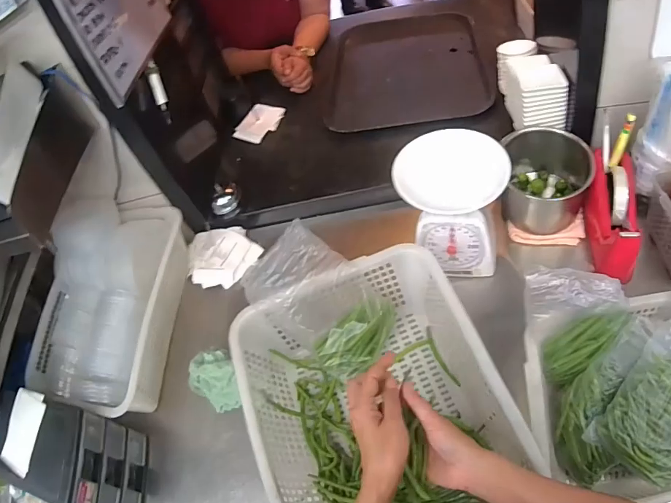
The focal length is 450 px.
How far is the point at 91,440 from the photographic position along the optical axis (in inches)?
21.19

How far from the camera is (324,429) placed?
1.957 feet

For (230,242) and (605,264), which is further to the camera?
(230,242)

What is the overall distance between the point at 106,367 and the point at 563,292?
67.0 cm

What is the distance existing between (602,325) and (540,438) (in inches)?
5.77

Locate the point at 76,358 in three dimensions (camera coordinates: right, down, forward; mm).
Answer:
(-458, 193, 675)

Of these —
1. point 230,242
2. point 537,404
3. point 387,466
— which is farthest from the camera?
point 230,242

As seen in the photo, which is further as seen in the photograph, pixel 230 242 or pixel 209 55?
pixel 209 55

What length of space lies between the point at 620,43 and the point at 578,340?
0.437 meters

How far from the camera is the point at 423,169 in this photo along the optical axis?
1.946 ft

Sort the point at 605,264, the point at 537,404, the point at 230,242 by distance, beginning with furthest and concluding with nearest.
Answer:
1. the point at 230,242
2. the point at 605,264
3. the point at 537,404

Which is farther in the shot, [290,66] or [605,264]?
[290,66]

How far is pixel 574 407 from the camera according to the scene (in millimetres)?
447

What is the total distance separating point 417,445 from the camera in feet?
1.472

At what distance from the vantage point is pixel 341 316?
635 millimetres

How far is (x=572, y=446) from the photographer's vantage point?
0.448 metres

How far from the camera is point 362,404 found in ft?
1.427

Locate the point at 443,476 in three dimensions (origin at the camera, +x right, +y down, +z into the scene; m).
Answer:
(0.100, 0.230, 0.405)

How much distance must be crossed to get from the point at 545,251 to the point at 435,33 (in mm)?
634

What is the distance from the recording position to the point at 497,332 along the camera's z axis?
0.669 meters

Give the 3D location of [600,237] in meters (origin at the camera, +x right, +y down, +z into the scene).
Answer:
(0.405, -0.015, 0.603)

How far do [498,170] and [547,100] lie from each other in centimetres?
19.2

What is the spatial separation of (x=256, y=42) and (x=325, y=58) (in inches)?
8.61
